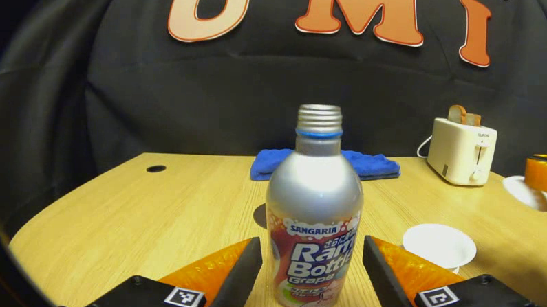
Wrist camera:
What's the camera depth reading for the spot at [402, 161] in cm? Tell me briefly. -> Roughly 54.5 cm from the viewpoint.
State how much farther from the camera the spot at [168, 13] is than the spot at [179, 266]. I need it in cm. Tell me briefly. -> Estimated 25.6 cm.
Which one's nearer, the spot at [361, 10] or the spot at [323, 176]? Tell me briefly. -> Pretty sure it's the spot at [323, 176].
